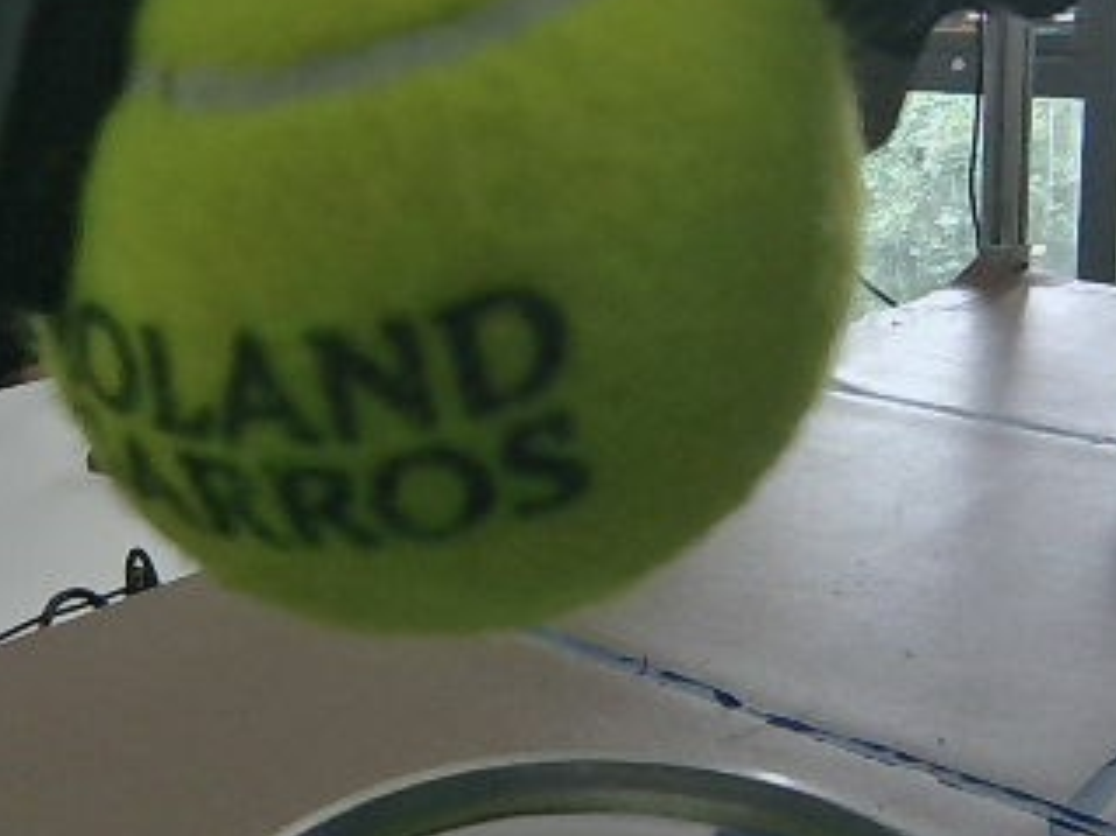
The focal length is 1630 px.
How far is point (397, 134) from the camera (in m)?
0.135
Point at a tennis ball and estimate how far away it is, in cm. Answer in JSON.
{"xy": [467, 260], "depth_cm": 13.5}
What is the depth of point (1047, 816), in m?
0.541
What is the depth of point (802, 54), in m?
0.149
